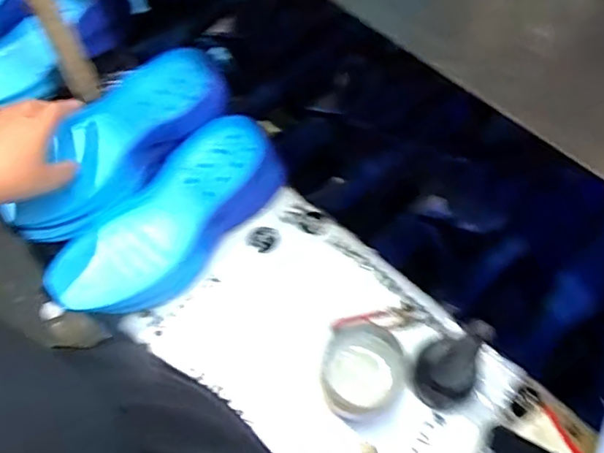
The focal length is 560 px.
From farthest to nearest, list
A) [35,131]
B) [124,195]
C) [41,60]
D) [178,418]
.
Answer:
[41,60]
[124,195]
[35,131]
[178,418]

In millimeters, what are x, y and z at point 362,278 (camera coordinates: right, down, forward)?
(66, 56, 611)

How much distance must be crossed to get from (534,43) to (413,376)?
36.6 cm

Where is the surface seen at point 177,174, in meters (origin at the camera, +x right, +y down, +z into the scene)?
(-0.134, -0.056, 0.607)

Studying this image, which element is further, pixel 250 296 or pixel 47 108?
pixel 250 296

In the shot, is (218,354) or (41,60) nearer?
(218,354)

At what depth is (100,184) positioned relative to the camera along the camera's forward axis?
59.5 centimetres

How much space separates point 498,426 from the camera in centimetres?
53.9

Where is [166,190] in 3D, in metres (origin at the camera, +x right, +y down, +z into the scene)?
(-0.146, -0.039, 0.604)

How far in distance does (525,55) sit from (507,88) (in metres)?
0.03

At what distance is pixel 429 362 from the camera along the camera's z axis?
1.793 feet

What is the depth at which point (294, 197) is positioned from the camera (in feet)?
2.17

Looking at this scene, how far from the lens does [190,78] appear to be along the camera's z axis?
0.60m

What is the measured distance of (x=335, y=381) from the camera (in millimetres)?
523

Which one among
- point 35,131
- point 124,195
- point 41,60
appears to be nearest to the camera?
point 35,131

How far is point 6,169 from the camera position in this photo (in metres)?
0.49

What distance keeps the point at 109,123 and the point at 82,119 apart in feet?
0.10

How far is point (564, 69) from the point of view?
10.72 inches

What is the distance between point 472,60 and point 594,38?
0.225 feet

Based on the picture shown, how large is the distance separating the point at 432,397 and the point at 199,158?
1.139ft

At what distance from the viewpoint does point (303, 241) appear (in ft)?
2.08

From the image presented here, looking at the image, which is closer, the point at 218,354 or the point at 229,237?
the point at 218,354

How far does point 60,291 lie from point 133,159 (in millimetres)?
155
